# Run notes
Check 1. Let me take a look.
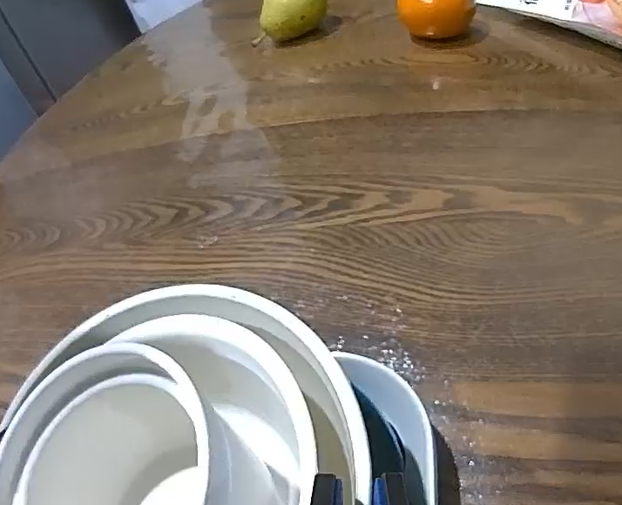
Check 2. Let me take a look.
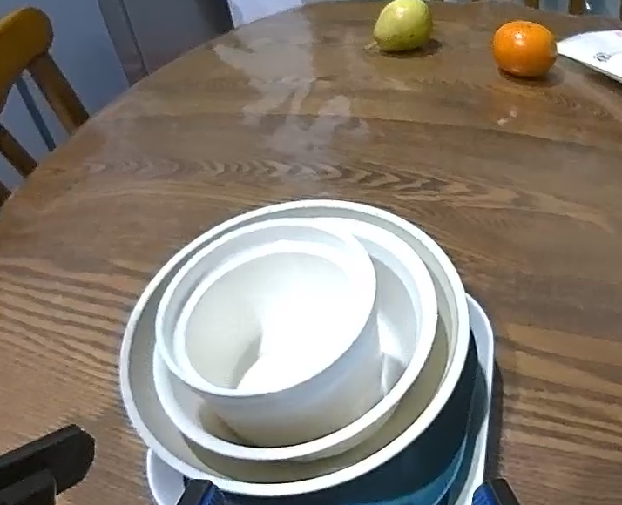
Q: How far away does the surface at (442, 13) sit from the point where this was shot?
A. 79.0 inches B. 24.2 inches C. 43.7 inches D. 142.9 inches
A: B. 24.2 inches
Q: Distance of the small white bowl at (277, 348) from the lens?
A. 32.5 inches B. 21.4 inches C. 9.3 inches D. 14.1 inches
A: C. 9.3 inches
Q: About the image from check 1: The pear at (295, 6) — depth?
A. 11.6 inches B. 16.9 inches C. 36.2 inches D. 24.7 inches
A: B. 16.9 inches
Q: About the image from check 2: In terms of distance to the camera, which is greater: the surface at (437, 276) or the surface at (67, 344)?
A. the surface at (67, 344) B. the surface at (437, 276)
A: A. the surface at (67, 344)
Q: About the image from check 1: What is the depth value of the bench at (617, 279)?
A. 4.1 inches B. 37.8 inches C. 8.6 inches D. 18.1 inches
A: C. 8.6 inches
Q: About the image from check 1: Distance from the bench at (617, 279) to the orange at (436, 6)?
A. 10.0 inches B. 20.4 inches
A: A. 10.0 inches
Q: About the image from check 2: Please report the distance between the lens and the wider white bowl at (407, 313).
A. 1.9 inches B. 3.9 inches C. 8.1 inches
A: C. 8.1 inches
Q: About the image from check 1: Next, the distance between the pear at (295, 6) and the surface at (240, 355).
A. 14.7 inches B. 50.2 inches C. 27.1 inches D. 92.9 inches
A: A. 14.7 inches
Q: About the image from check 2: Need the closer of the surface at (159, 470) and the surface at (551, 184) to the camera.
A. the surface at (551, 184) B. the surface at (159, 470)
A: B. the surface at (159, 470)
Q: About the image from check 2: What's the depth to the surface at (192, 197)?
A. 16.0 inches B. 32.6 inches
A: A. 16.0 inches
